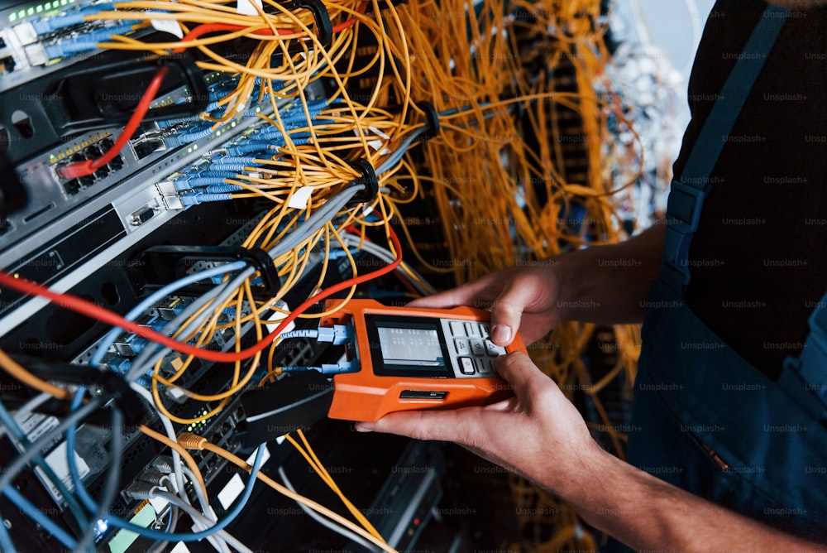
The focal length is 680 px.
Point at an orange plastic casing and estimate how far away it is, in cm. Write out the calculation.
Position in the image: (389, 389)
Endpoints: (334, 376), (506, 382)
Apparent size = sqrt((506 - 334)^2 + (382 - 376)^2) = 172 px
Actual size: about 14.3 cm
Distance from the camera = focal length * actual size / apparent size = 680 * 14.3 / 172 = 56.5 cm
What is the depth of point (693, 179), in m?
0.655
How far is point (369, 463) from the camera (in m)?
0.756
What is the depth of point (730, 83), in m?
0.611
